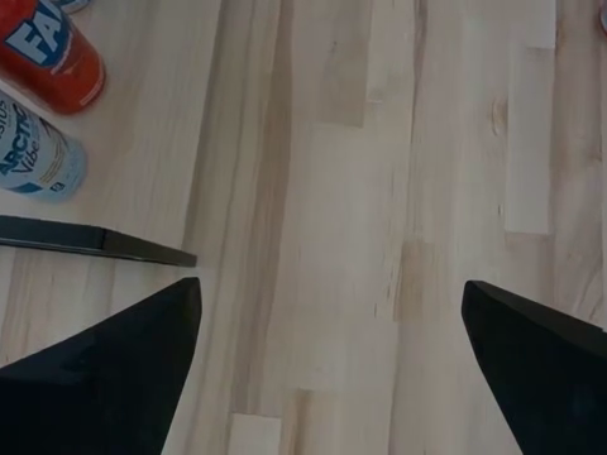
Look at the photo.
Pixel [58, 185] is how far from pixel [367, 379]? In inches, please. 11.5 inches
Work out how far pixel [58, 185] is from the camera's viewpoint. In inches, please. 12.1 inches
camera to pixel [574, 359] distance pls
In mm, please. 70 millimeters
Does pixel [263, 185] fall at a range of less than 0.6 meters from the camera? yes
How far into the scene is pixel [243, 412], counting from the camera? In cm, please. 34.6 centimeters
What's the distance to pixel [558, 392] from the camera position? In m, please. 0.074 meters
